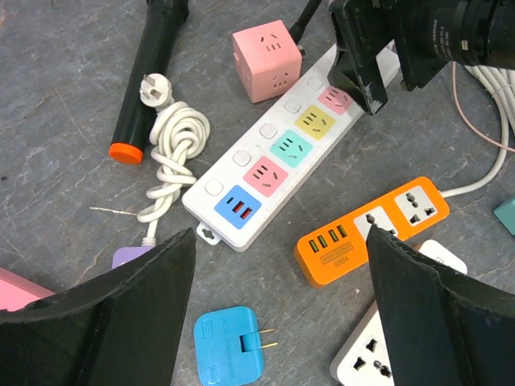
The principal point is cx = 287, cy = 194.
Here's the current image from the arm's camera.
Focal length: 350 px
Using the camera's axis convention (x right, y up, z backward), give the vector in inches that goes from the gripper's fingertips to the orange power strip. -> 1.7, -1.4, -7.0
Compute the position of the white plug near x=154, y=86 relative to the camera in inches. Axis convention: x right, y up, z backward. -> -5.4, 4.4, -14.1
